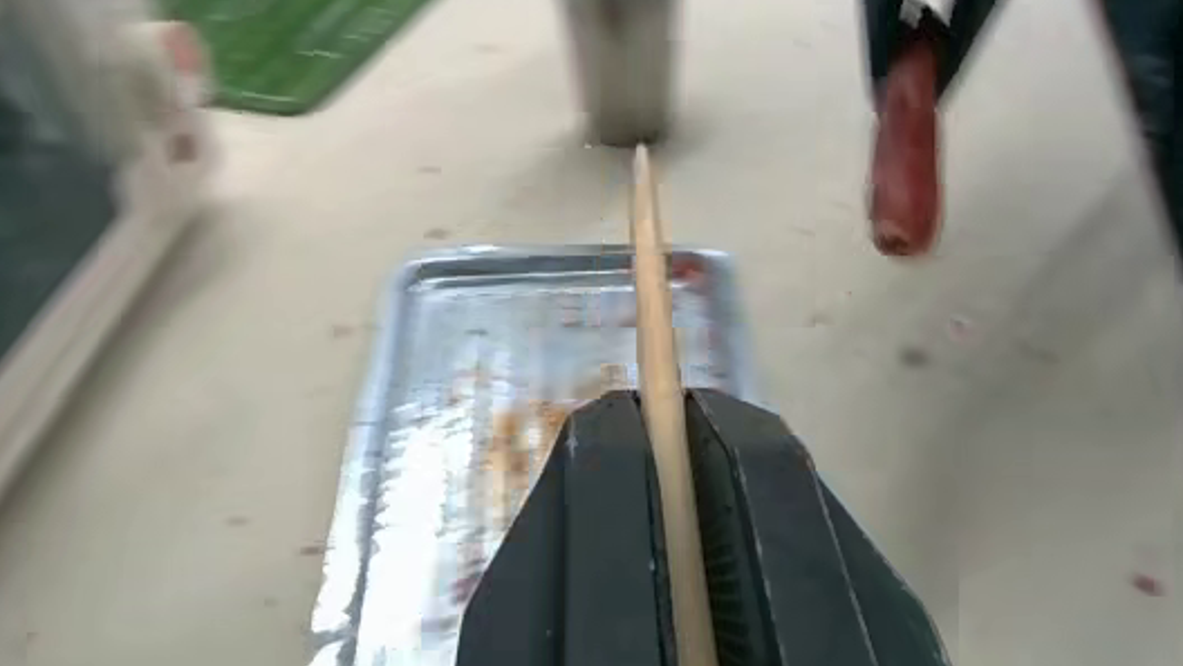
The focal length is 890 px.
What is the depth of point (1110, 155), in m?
0.390
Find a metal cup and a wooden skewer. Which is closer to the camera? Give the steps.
Metal cup: pixel (626, 30), depth ≈ 39.1 cm
Wooden skewer: pixel (657, 366), depth ≈ 9.9 cm
Comparison: 9.9 < 39.1
Closer to the camera: wooden skewer
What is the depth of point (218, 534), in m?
0.305
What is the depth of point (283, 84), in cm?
52.3
